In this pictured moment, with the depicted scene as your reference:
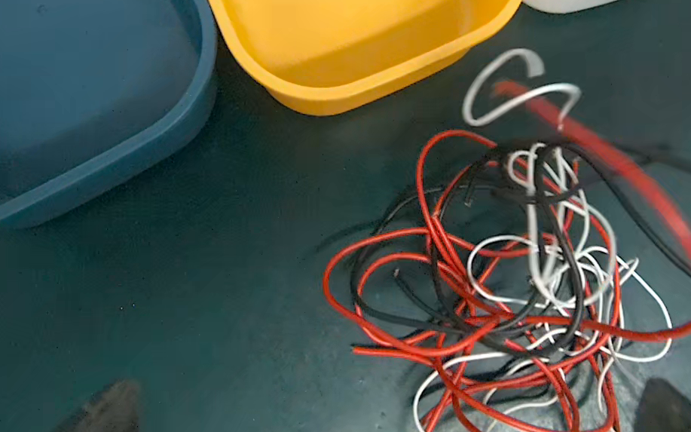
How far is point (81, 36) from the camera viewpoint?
29.2 centimetres

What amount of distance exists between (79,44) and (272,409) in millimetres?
216

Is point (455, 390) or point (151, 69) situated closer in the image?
point (455, 390)

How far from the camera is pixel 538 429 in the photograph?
258 mm

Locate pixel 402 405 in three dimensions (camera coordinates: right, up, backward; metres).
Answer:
(0.031, -0.089, -0.278)

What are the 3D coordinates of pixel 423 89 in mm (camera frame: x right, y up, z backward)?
(48, 73, -297)

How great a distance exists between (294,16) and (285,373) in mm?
188

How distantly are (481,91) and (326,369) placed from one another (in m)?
0.172

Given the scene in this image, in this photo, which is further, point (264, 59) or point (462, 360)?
point (264, 59)

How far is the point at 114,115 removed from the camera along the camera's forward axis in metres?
0.287

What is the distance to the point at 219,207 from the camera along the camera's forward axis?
28.7 centimetres

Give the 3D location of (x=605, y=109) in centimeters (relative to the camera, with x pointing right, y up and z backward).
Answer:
(16.3, 6.2, -29.9)

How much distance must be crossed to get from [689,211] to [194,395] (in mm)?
294

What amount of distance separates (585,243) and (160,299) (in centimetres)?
23.3

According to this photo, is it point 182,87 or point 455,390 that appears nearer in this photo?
point 455,390

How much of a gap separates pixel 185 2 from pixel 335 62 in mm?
90

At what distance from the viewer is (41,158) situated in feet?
0.933

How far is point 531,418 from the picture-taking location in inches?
10.95

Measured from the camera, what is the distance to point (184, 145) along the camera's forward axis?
28.2 cm

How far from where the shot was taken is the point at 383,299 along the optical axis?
283mm

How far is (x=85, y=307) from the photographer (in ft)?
0.918
